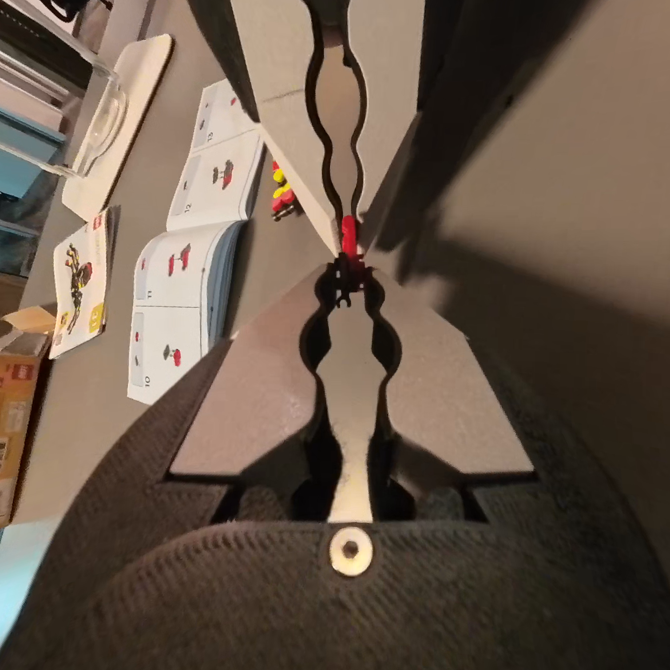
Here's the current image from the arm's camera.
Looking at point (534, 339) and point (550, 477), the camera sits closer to point (550, 477).
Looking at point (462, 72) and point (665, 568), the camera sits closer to point (665, 568).
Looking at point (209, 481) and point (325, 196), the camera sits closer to point (209, 481).
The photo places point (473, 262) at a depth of 14.3cm.
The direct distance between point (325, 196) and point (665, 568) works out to 15.7cm.
